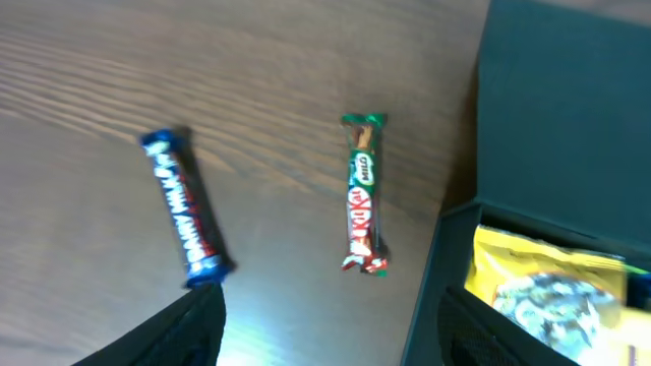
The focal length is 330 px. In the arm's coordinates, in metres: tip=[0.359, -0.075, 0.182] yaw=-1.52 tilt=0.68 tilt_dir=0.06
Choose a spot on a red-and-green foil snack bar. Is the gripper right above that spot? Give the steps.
Red-and-green foil snack bar: pixel (363, 193)
Where the gripper would land: (327, 273)
Offset right in the picture ≈ 0.029 m
Offset up in the picture ≈ 0.064 m
Picture right, in the arm's axes = (cos(yaw), sin(yaw)) = (cos(-1.52), sin(-1.52)) = (0.051, -0.999)
Picture up, in the arm's axes = (-sin(yaw), cos(yaw)) = (0.999, 0.051)
Move = offset right · picture right + offset up · picture up = 0.029 · (0.051, -0.999) + 0.064 · (0.999, 0.051) = (0.065, -0.026) m
New position = tip + move = (0.359, -0.075) + (0.065, -0.026) = (0.424, -0.101) m
Distance to move = √(0.065² + (-0.026)²) = 0.070 m
Lined up (within 0.02 m)? 0.070 ≥ 0.02, so no
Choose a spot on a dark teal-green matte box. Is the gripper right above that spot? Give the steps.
Dark teal-green matte box: pixel (570, 102)
Where the gripper would land: (327, 273)
Offset right in the picture ≈ 0.212 m
Offset up in the picture ≈ 0.148 m
Picture right, in the arm's axes = (cos(yaw), sin(yaw)) = (cos(-1.52), sin(-1.52)) = (0.051, -0.999)
Picture up, in the arm's axes = (-sin(yaw), cos(yaw)) = (0.999, 0.051)
Move = offset right · picture right + offset up · picture up = 0.212 · (0.051, -0.999) + 0.148 · (0.999, 0.051) = (0.159, -0.204) m
New position = tip + move = (0.359, -0.075) + (0.159, -0.204) = (0.518, -0.279) m
Distance to move = √(0.159² + (-0.204)²) = 0.259 m
Lined up (within 0.02 m)? 0.259 ≥ 0.02, so no
